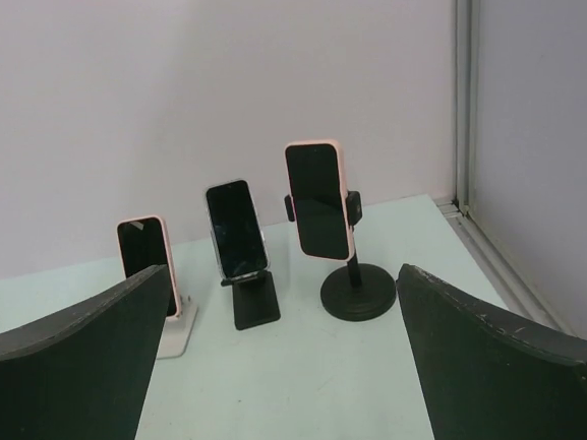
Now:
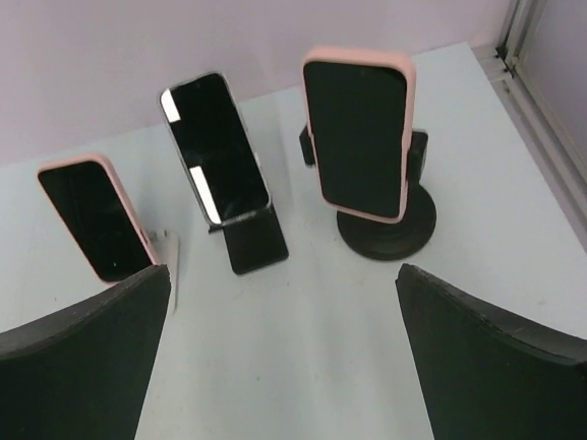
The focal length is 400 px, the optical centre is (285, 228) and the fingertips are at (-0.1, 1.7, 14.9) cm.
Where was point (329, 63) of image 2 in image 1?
[297, 146]
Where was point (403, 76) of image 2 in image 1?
[334, 150]
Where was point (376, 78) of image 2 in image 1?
[322, 153]
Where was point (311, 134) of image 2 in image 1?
[291, 197]
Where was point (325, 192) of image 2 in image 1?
[303, 246]
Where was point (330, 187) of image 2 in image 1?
[305, 240]
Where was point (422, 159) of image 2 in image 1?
[357, 206]
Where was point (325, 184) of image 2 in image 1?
[302, 238]
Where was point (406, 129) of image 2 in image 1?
[342, 183]
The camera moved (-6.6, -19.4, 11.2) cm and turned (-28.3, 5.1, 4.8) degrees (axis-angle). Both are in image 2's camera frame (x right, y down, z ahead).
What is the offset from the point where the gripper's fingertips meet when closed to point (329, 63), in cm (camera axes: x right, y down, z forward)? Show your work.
Same point in image 1: (297, 146)
Lens distortion: small
Without the rotation = (297, 146) rotated by (28.3, -5.1, -4.8) degrees = (240, -106)
Parallax in y = -106 - 63 = -169 px
Pixels from centre = -106 - 228 = -334 px
Depth = (focal length × move down - pixels from centre × move ahead) / parallax = (400 × (-19.4) - (-334) × 11.2) / (-169) = (-7760 - (-3740.8)) / (-169) = -4019.2 / (-169) = 23.8 cm
Right of the camera = (x - centre x) × depth / focal length = (329 - 285) × 23.8 / 400 = 2.6 cm
Down from the camera = (y - centre y) × depth / focal length = (63 - 228) × 23.8 / 400 = -9.8 cm
From the fingertips = (right, down, depth) - fingertips = (2.6, -9.8, 23.8) - (-0.1, 1.7, 14.9) = (2.7, -11.5, 8.9) cm
Between the fingers? no
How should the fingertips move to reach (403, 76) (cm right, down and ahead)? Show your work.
Same point in image 1: (334, 150)
Lens distortion: small
Without the rotation = (334, 150) rotated by (28.3, -5.1, -4.8) degrees = (287, -102)
Parallax in y = -102 - 76 = -178 px
Pixels from centre = -102 - 228 = -330 px
Depth = (focal length × move down - pixels from centre × move ahead) / parallax = (400 × (-19.4) - (-330) × 11.2) / (-178) = (-7760 - (-3696)) / (-178) = -4064 / (-178) = 22.8 cm
Right of the camera ≈ 6.8 cm
Down from the camera ≈ -8.8 cm
From the fingertips = (right, down, depth) - fingertips = (6.8, -8.8, 22.8) - (-0.1, 1.7, 14.9) = (6.9, -10.5, 7.9) cm
Between the fingers? no
